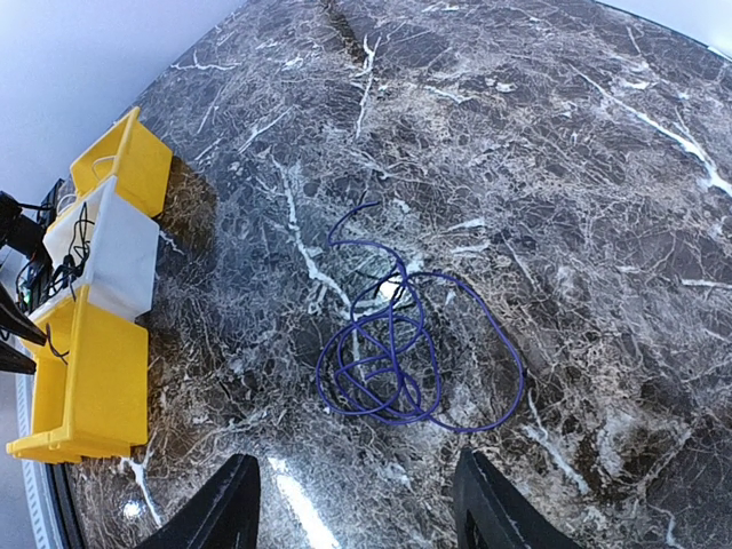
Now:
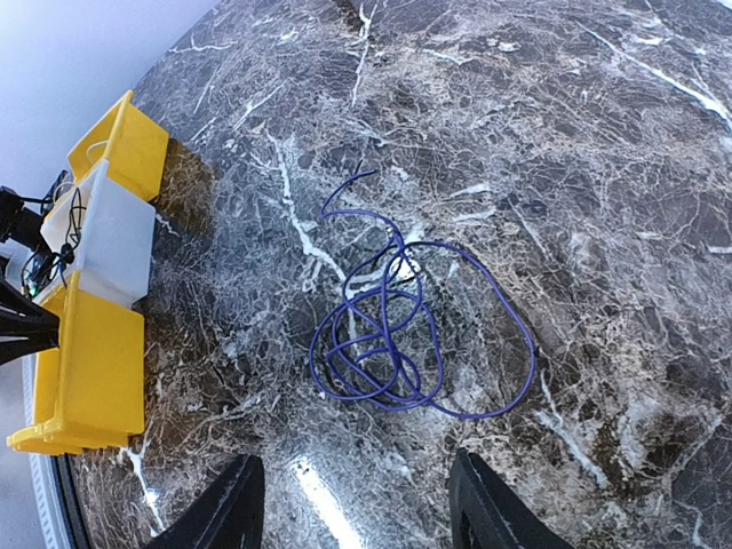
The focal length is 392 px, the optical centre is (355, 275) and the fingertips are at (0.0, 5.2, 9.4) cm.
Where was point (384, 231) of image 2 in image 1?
[386, 260]
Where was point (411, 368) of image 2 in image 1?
[412, 386]
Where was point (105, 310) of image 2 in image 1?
[112, 323]
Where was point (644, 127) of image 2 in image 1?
[628, 169]
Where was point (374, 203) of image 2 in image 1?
[377, 233]
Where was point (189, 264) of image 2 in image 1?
[194, 282]
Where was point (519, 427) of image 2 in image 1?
[509, 439]
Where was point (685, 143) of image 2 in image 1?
[665, 184]
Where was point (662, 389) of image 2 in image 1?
[637, 406]
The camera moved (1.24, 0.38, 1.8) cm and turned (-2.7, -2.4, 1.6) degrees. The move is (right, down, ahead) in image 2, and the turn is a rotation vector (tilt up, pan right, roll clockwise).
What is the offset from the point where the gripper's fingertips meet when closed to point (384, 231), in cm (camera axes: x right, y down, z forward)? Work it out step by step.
In image 1: (386, 260)
Lens distortion: small
Without the rotation = (386, 260) rotated by (2.7, 2.4, -1.6) degrees = (402, 240)
Disparity in x = 402 - 384 = 18 px
Pixels from centre = 402 - 355 = 47 px
Depth = (focal length · move right - pixels from centre · move ahead) / disparity = (392 · 1.24 - 47 · 1.8) / 18 = (486.08 - 84.6) / 18 = 401.48 / 18 = 22.3 cm
Right of the camera = (x - centre x) · depth / focal length = (384 - 355) · 22.3 / 392 = 1.6 cm
Down from the camera = (y - centre y) · depth / focal length = (231 - 275) · 22.3 / 392 = -2.5 cm
Offset = (right, down, depth) - fingertips = (1.6, -2.5, 22.3) - (0.0, 5.2, 9.4) = (1.6, -7.7, 12.9) cm
Between the fingers? no
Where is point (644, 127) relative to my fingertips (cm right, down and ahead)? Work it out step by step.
In image 1: (628, 169)
Lens distortion: too large to triangulate
Depth ≈ 17.0 cm
Right of the camera ≈ 16.4 cm
Down from the camera ≈ -8.4 cm
Offset = (right, down, depth) - fingertips = (16.4, -8.4, 17.0) - (0.0, 5.2, 9.4) = (16.4, -13.6, 7.6) cm
Between the fingers? no
